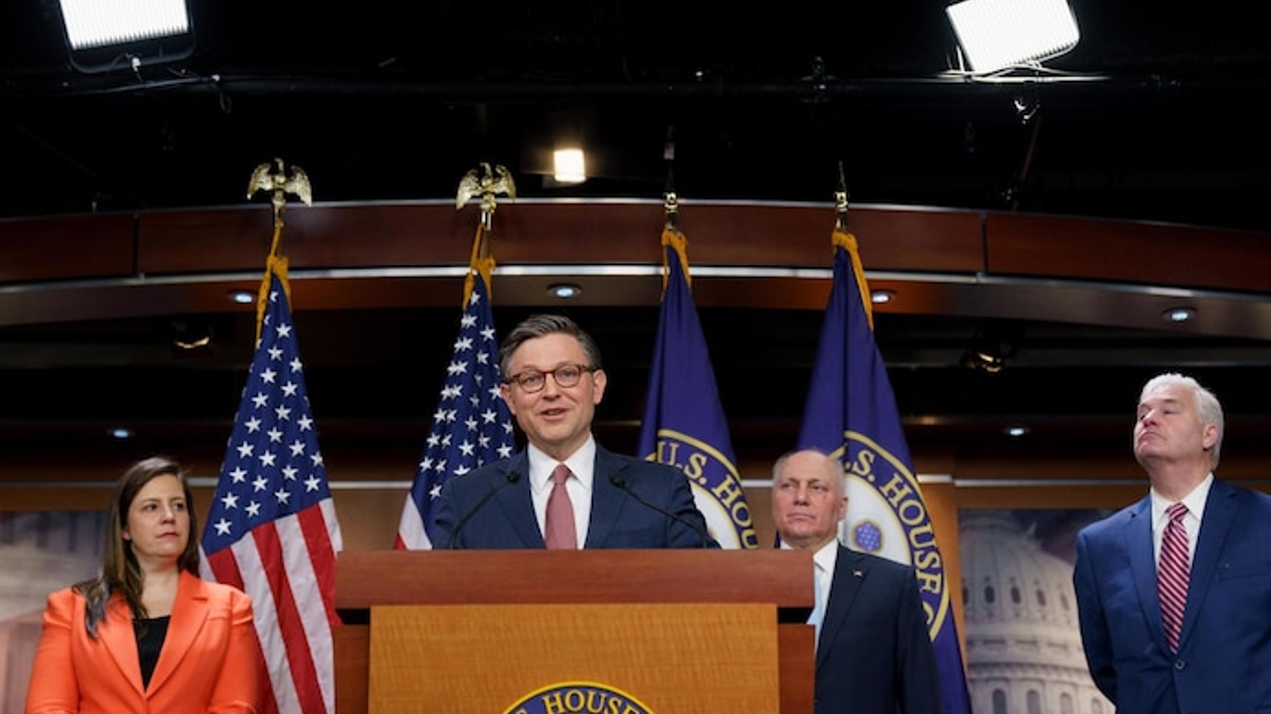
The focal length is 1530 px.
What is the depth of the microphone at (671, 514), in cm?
249.6
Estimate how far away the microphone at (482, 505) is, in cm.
255.2
